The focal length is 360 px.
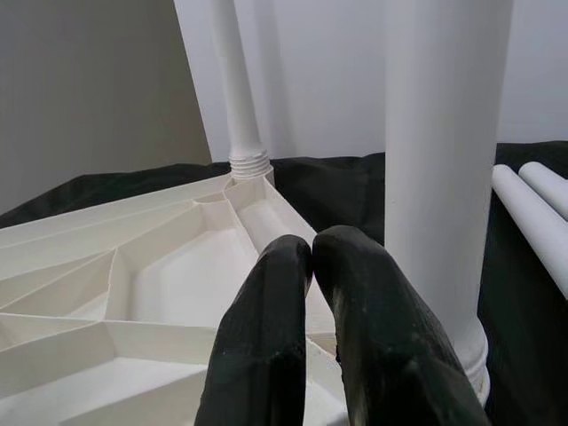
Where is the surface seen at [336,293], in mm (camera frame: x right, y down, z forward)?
(12, 19, 79)

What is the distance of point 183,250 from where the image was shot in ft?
1.152

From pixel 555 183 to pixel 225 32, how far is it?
0.404 m

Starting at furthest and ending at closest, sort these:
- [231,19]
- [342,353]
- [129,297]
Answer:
[231,19]
[129,297]
[342,353]

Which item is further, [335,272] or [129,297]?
[129,297]

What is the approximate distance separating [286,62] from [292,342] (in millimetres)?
462

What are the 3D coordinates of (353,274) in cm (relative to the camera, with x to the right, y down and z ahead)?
(1.5, 1.4, 7.3)

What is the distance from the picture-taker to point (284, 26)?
0.454m

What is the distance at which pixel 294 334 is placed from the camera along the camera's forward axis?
0.201 feet

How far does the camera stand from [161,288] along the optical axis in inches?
11.45

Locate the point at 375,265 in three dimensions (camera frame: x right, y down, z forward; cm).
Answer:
(1.9, 1.2, 7.3)

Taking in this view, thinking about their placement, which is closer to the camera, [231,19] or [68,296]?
[68,296]

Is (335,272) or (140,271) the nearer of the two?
(335,272)

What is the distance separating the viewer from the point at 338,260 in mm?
82

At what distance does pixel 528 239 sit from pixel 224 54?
399 millimetres

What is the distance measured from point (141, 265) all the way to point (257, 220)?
12.3cm

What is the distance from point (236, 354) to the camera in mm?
60

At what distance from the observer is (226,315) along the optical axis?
0.228 ft

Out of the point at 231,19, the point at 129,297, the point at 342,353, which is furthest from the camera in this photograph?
the point at 231,19

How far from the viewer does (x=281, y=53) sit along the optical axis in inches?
18.37

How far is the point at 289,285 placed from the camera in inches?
2.76

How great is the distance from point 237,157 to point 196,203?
0.124 metres

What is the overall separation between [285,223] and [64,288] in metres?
0.199
